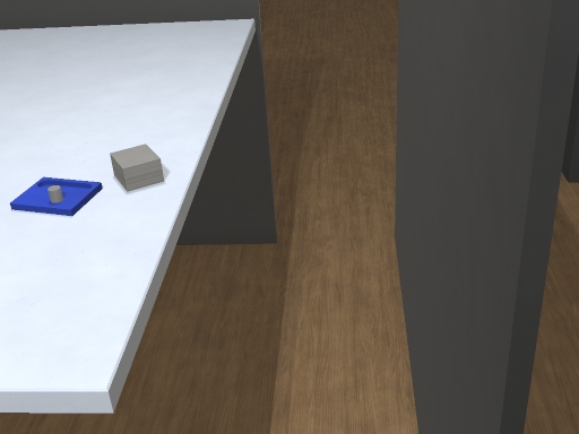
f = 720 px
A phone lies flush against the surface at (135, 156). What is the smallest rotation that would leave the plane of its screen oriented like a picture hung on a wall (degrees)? 90°
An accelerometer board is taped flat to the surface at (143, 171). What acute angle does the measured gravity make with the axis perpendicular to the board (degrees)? 90°
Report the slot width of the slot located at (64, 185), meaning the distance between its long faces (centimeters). 2 cm
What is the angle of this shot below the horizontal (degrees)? 30°
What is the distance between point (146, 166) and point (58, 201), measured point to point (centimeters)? 12 cm
